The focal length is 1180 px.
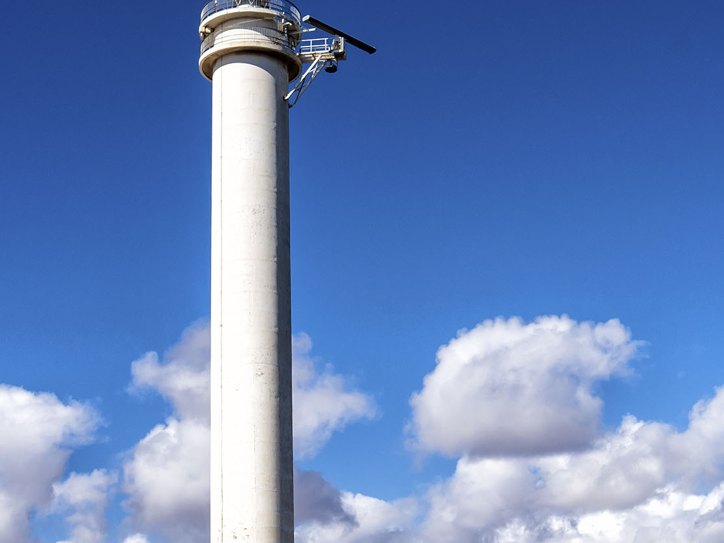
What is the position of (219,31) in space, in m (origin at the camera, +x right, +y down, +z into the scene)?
(-7.50, -12.70, 63.54)

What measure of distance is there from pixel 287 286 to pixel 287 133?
27.6ft

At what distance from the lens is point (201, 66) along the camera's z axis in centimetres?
6427

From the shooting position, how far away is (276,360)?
58.4 metres

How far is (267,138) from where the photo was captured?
6130cm

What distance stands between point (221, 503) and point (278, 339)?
829cm

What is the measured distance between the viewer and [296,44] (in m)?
65.0

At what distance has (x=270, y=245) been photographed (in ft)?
196

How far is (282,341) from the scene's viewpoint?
193ft

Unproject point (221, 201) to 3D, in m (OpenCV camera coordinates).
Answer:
(-7.04, -3.55, 60.38)

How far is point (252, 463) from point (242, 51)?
2153 cm

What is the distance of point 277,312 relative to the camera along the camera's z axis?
5906 centimetres

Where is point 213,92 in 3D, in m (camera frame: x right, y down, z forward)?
(-7.79, -9.45, 63.12)

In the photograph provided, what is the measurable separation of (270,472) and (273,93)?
19705mm

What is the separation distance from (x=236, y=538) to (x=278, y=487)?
3.08 meters

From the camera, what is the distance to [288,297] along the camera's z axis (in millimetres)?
60194

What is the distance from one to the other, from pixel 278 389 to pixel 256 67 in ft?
55.9

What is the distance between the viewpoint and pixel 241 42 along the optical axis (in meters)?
62.4
